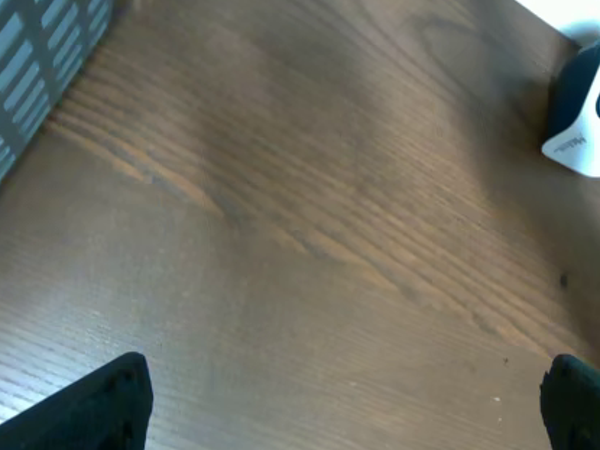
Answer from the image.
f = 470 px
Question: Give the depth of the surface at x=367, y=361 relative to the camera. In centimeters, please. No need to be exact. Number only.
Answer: 39

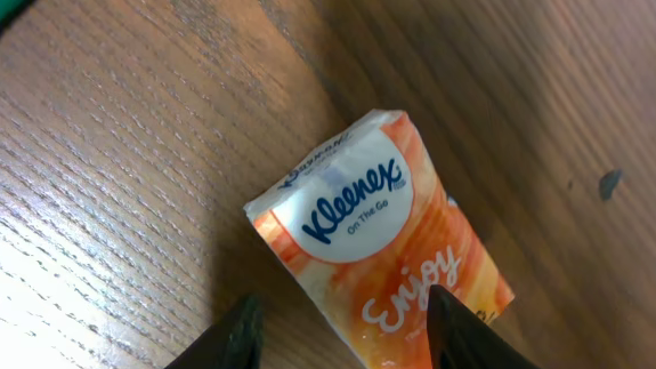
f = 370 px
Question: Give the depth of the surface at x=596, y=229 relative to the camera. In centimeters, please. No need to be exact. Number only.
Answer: 16

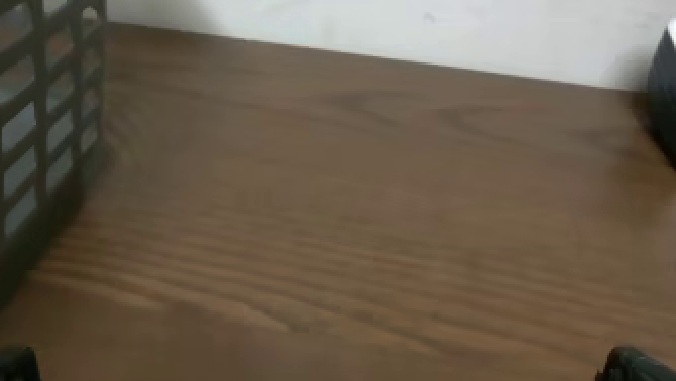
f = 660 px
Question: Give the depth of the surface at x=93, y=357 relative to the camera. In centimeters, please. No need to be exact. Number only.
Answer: 30

